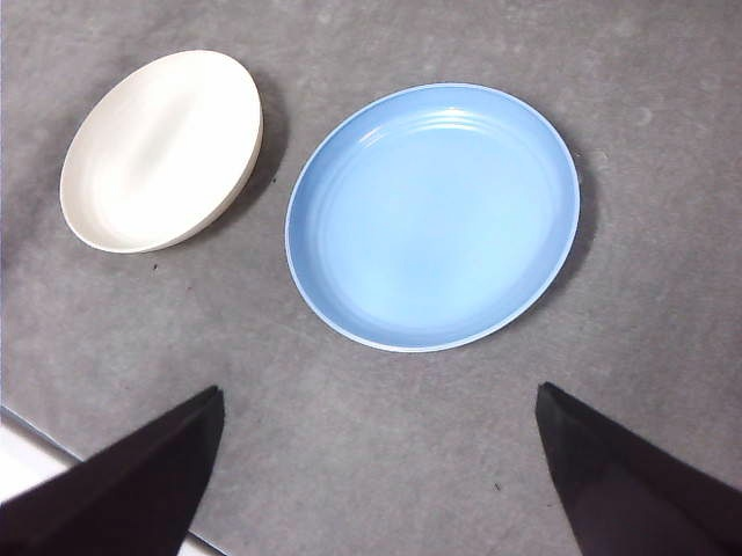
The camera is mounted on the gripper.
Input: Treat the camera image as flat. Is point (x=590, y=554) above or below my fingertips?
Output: below
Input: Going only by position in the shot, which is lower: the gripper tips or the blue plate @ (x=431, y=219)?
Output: the gripper tips
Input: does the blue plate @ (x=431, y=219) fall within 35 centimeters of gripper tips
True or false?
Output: true
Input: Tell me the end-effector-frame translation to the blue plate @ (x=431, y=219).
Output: right: 36 millimeters, then down: 24 millimeters, then forward: 254 millimeters
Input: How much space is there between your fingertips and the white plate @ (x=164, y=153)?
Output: approx. 424 millimeters
